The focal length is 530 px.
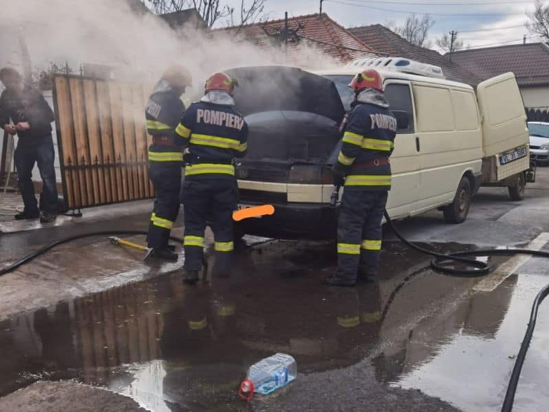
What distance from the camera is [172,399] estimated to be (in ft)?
9.64

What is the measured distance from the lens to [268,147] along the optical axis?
5484 mm

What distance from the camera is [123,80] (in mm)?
8056

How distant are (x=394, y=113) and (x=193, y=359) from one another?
11.5 feet

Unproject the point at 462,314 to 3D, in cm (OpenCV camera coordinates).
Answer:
(154, 89, 432)

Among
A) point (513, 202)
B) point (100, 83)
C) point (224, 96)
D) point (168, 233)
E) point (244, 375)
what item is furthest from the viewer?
point (513, 202)

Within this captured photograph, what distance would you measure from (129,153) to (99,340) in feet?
16.7

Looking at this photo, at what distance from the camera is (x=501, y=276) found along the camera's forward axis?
17.6ft

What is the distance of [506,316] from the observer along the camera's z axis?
4.27m

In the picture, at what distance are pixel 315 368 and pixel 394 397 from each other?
56 cm

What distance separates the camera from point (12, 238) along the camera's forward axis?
6.46 m

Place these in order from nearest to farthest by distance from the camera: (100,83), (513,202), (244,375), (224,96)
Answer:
(244,375) < (224,96) < (100,83) < (513,202)

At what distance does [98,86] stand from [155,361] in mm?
5444

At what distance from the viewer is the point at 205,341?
12.2ft

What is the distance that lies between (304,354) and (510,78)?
26.7ft

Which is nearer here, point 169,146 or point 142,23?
point 169,146

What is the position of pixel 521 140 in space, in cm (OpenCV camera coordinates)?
(454, -120, 967)

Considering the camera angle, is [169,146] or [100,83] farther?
[100,83]

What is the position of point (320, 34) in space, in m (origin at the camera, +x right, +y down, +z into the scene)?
(1.46, -5.41, 16.58)

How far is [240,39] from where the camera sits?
31.3ft

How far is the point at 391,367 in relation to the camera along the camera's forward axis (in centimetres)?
338

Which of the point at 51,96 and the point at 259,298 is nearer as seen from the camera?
the point at 259,298

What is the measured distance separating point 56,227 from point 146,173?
79.0 inches
